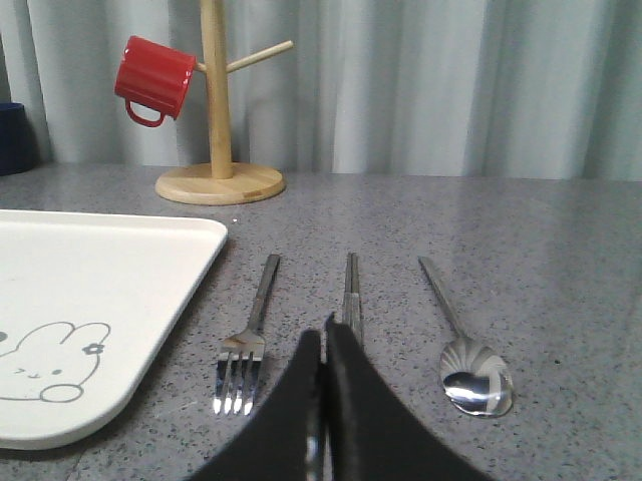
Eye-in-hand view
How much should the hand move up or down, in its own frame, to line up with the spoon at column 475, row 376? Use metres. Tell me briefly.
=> It's 0.095 m down in the gripper's frame.
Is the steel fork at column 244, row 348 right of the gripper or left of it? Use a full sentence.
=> To line up with the steel fork at column 244, row 348, the gripper must shift left.
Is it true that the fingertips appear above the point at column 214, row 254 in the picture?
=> Nope.
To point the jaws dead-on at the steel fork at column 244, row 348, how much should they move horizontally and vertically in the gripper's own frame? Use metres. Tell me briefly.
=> It's 0.043 m to the left and 0.082 m down.
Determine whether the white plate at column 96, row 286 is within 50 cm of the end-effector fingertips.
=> yep
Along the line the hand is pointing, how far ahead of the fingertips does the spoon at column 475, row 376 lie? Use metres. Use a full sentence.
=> Counting only the direction the gripper points, the spoon at column 475, row 376 is ahead of the jaw tips by 0.123 m.
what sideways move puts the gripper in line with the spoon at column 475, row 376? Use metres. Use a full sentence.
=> The TCP must translate sideways to align with the spoon at column 475, row 376, by 0.080 m to the right.
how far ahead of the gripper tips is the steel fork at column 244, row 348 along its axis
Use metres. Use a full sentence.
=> Along the gripper's pointing direction, the steel fork at column 244, row 348 lies ahead of the fingertips by 0.128 m.
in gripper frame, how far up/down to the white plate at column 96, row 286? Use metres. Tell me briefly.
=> Move 0.092 m down.
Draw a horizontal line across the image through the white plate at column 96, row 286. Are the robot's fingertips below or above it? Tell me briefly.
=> In the image, the robot's fingertips are below the white plate at column 96, row 286.
